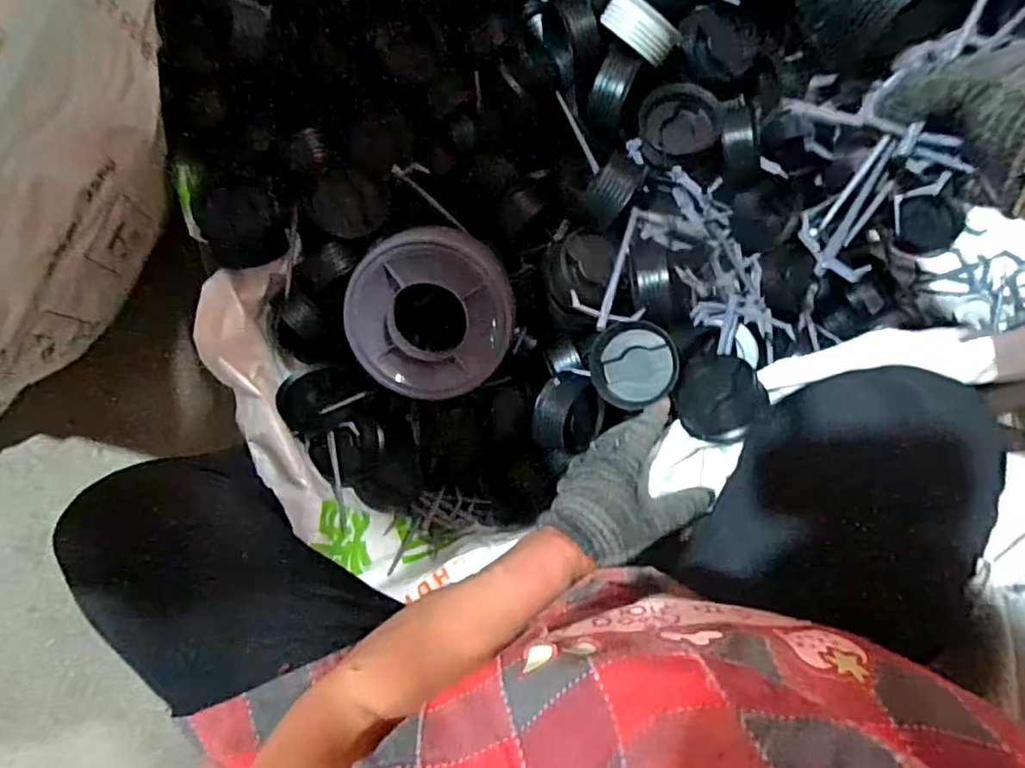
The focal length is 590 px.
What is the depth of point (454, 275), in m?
0.526
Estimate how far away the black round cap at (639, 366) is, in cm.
51.6
